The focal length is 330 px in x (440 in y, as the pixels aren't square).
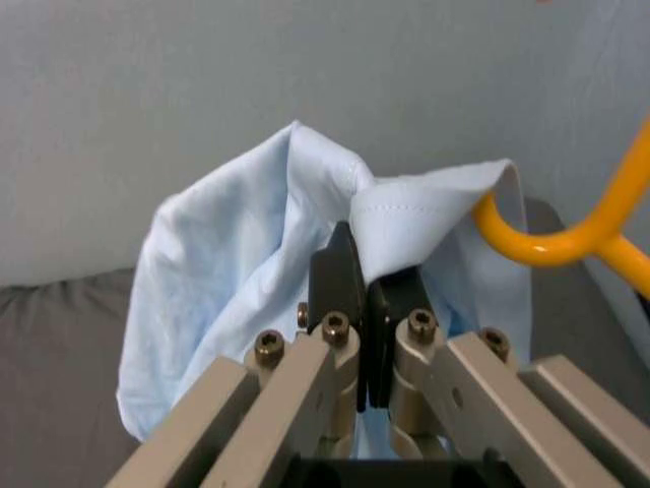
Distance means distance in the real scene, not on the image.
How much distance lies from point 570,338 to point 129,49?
0.665m

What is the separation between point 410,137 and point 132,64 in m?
0.419

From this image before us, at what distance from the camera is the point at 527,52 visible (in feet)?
1.530

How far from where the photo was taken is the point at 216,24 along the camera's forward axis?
0.417 meters

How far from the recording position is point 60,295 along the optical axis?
22.08 inches

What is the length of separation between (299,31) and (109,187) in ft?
1.249

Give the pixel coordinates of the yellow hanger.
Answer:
(571,245)

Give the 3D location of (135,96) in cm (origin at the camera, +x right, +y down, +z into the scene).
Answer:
(-26.7, -15.9, 46.5)

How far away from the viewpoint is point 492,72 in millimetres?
484

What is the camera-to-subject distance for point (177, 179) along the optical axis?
0.555 metres

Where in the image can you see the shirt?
(255,245)

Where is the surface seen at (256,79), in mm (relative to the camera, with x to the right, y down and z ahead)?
(-95, -176, 466)

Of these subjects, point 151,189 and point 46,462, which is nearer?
point 46,462

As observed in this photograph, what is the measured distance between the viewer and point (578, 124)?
489mm

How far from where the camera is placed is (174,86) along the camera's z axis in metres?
0.461

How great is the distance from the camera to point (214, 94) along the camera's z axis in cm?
47.2

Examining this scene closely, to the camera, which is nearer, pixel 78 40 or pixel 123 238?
pixel 78 40

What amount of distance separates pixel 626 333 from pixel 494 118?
294 millimetres
